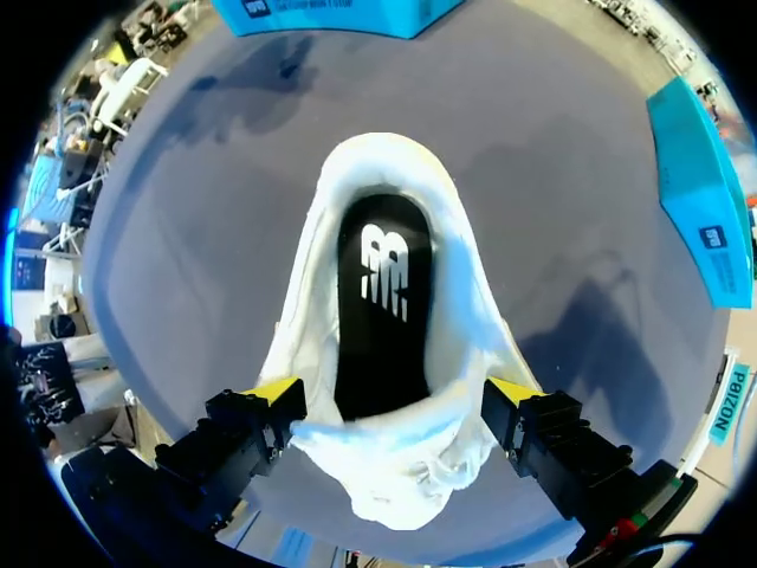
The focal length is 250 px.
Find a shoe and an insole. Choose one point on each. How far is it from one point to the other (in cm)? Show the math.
Shoe: at (393, 331), depth ≈ 15.3 cm
Insole: at (385, 239), depth ≈ 14.8 cm
Gap in the image plane ≈ 5.7 cm
Depth gap = 15.3 − 14.8 = 0.5 cm
Total distance = √(gap in the image plane² + depth gap²) = √(5.7² + 0.5²) = 5.7 cm
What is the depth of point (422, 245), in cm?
14.7
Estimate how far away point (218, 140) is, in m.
0.20
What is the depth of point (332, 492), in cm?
19.8
